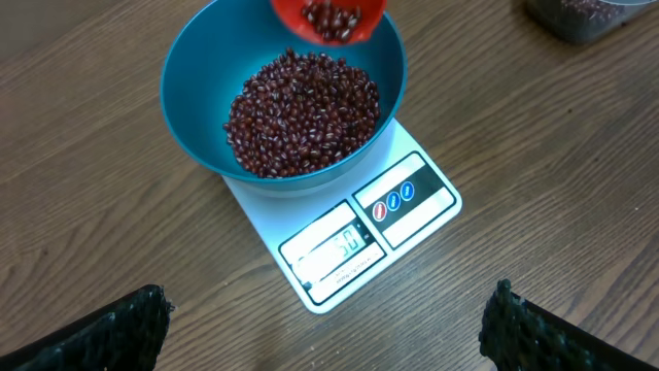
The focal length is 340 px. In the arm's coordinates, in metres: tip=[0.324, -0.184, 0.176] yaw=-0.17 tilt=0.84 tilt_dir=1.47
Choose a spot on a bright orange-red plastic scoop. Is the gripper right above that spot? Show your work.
Bright orange-red plastic scoop: at (296, 20)
Spot straight below the gripper: (347, 315)
Error right in the image ≈ -0.025 m
Error up in the image ≈ 0.165 m
Image right, in the arm's axes = (cos(yaw), sin(yaw)) = (cos(-0.17), sin(-0.17)) = (0.986, -0.169)
Image up, in the arm's axes = (-sin(yaw), cos(yaw)) = (0.169, 0.986)
Move = error right × image right + error up × image up = -0.025 × (0.986, -0.169) + 0.165 × (0.169, 0.986) = (0.003, 0.167) m
New position = tip + move = (0.324, -0.184) + (0.003, 0.167) = (0.327, -0.017) m
Length of the move = √(0.003² + 0.167²) = 0.167 m
Lined up (within 0.02 m)? 0.167 ≥ 0.02, so no
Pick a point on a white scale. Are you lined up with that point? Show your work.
White scale: at (340, 230)
Spot straight below the gripper: (347, 315)
Error right in the image ≈ -0.004 m
Error up in the image ≈ 0.062 m
Image right, in the arm's axes = (cos(yaw), sin(yaw)) = (cos(-0.17), sin(-0.17)) = (0.986, -0.169)
Image up, in the arm's axes = (-sin(yaw), cos(yaw)) = (0.169, 0.986)
Move = error right × image right + error up × image up = -0.004 × (0.986, -0.169) + 0.062 × (0.169, 0.986) = (0.007, 0.062) m
New position = tip + move = (0.324, -0.184) + (0.007, 0.062) = (0.331, -0.122) m
Length of the move = √(0.007² + 0.062²) = 0.062 m
Lined up (within 0.02 m)? 0.062 ≥ 0.02, so no
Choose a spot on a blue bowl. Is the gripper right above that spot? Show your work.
Blue bowl: at (234, 36)
Spot straight below the gripper: (347, 315)
Error right in the image ≈ -0.088 m
Error up in the image ≈ 0.210 m
Image right, in the arm's axes = (cos(yaw), sin(yaw)) = (cos(-0.17), sin(-0.17)) = (0.986, -0.169)
Image up, in the arm's axes = (-sin(yaw), cos(yaw)) = (0.169, 0.986)
Move = error right × image right + error up × image up = -0.088 × (0.986, -0.169) + 0.210 × (0.169, 0.986) = (-0.051, 0.222) m
New position = tip + move = (0.324, -0.184) + (-0.051, 0.222) = (0.273, 0.038) m
Length of the move = √((-0.051)² + 0.222²) = 0.228 m
Lined up (within 0.02 m)? 0.228 ≥ 0.02, so no
